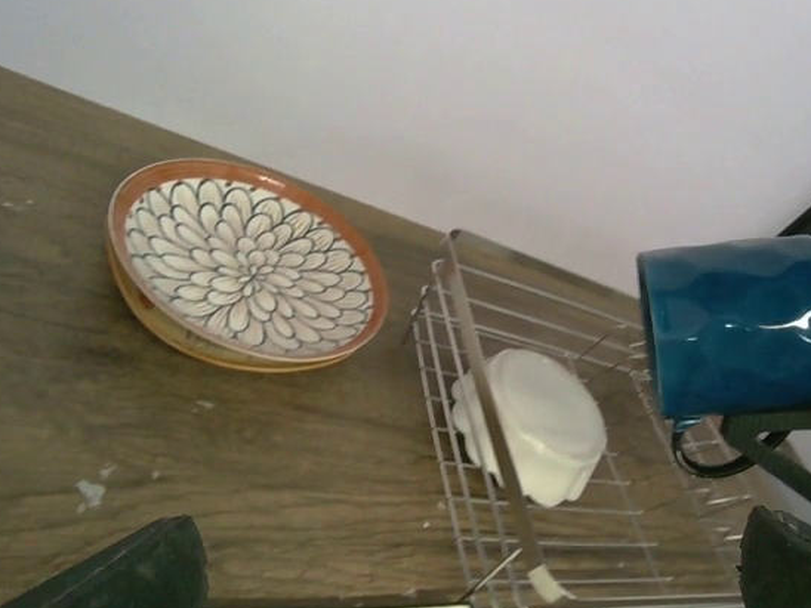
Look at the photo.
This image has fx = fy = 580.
Query: If the patterned plate at column 247, row 259 swapped spots with whatever lies at the centre of the frame, would the centre item head right or left?
Result: Left.
Query: After turning this image 90 degrees to the right, is the dark blue mug in the bottom or top half?
Result: Bottom.
Query: Which side of the patterned plate at column 247, row 259 do I nudge, right or left, so it ends up closer to the middle of the image?
Result: Left.
